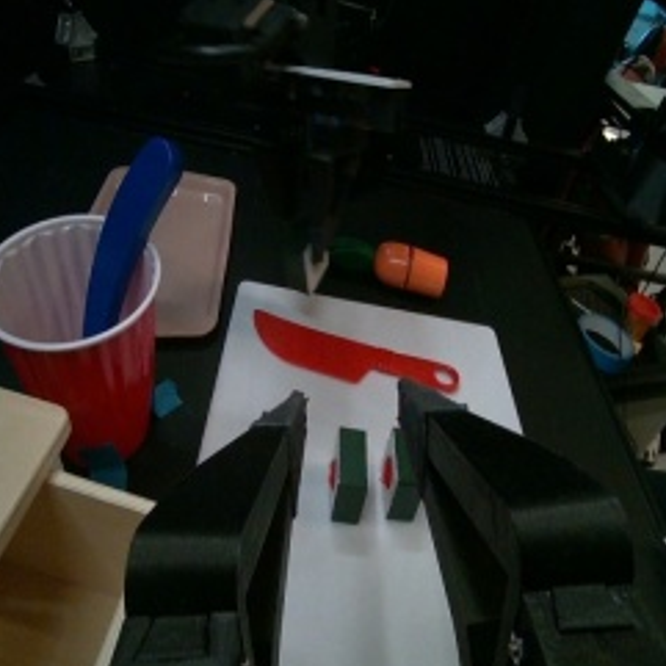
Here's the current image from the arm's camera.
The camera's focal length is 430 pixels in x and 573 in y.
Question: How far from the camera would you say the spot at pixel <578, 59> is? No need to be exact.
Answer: 0.74m.

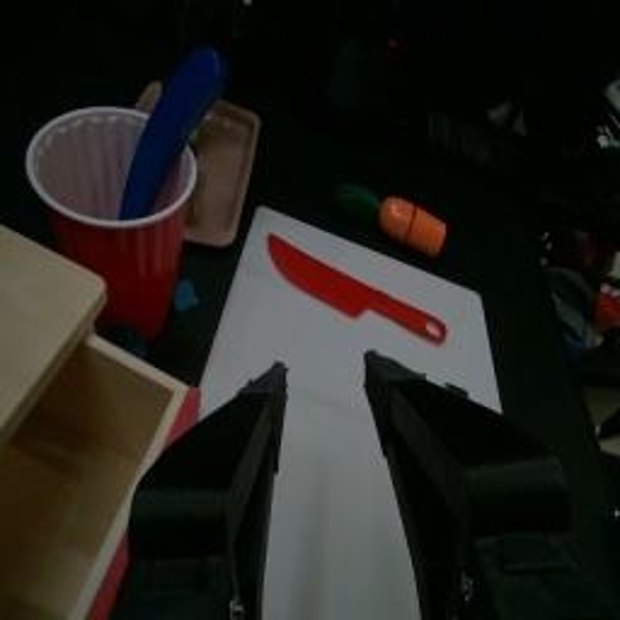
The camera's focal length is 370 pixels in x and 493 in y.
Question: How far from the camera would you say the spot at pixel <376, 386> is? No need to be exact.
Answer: 0.13m.

